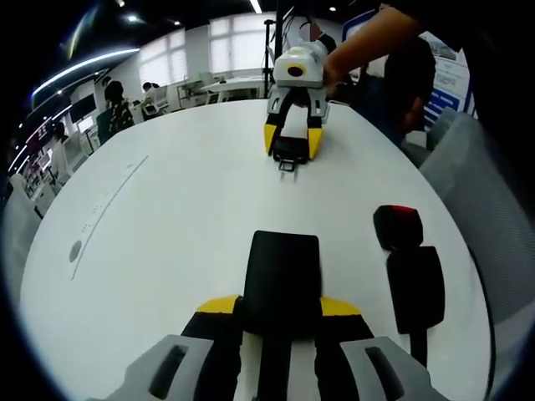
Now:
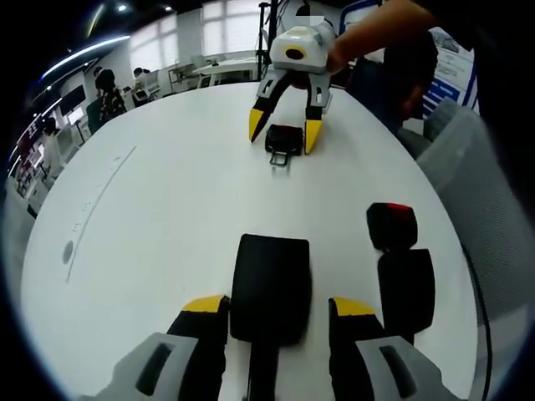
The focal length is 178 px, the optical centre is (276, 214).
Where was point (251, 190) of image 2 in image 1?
[261, 194]
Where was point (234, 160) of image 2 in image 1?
[244, 169]
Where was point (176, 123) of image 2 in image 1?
[187, 135]
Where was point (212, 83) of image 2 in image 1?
[220, 100]
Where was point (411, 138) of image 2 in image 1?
[414, 149]
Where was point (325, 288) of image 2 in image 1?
[334, 285]
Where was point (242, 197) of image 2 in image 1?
[253, 201]
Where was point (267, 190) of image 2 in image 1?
[276, 194]
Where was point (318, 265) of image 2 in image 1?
[326, 262]
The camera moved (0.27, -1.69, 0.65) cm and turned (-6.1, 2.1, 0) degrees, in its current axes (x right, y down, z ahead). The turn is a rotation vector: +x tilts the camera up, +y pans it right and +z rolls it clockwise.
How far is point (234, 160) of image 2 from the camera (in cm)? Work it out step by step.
In image 1: (244, 169)
Lens distortion: small
Corrected for the turn = (244, 169) rotated by (6.1, -2.1, 0) degrees = (236, 148)
Shift in y = 148 - 160 = -12 px
Pixels from centre = 148 - 214 = -66 px
Depth = (focal length * move down - pixels from centre * move ahead) / shift = (178 * (-1.69) - (-66) * 0.65) / (-12) = (-300.82 - (-42.9)) / (-12) = -257.92 / (-12) = 21.5 cm
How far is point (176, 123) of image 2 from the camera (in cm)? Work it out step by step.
In image 1: (187, 135)
Lens distortion: too large to triangulate
Depth by eye ≈ 31.5 cm
